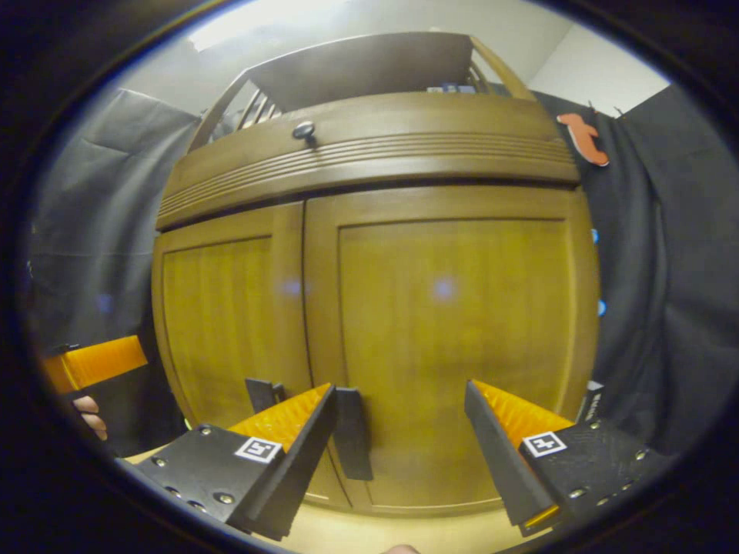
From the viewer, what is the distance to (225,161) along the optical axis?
0.29 m

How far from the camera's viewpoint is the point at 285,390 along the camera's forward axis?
21.8 centimetres

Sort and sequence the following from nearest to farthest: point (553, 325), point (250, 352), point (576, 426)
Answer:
point (576, 426)
point (553, 325)
point (250, 352)

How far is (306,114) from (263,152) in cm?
8.6

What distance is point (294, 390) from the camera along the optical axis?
21.5cm

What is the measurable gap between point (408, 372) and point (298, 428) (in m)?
0.12

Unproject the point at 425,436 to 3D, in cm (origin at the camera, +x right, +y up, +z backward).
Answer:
(5.0, -17.9, -19.0)

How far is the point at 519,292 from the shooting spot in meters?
0.18

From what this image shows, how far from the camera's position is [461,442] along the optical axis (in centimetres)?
18.3

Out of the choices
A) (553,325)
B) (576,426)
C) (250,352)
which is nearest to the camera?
(576,426)

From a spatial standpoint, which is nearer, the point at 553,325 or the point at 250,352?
the point at 553,325

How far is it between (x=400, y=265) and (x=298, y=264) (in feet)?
0.30

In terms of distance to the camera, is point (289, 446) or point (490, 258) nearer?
point (289, 446)

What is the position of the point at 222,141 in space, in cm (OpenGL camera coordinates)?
(-25.8, 25.8, -29.8)

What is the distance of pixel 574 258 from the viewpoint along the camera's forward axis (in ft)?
0.55

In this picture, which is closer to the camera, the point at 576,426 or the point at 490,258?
the point at 576,426

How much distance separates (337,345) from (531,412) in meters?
0.16

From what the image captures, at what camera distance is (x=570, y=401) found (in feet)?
0.52

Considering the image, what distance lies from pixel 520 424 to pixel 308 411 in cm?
10.9

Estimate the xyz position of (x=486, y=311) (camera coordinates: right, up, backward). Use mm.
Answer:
(96, -32, -185)

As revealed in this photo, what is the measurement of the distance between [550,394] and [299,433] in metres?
0.23

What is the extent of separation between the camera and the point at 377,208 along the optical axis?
0.21m

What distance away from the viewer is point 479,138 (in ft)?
0.69
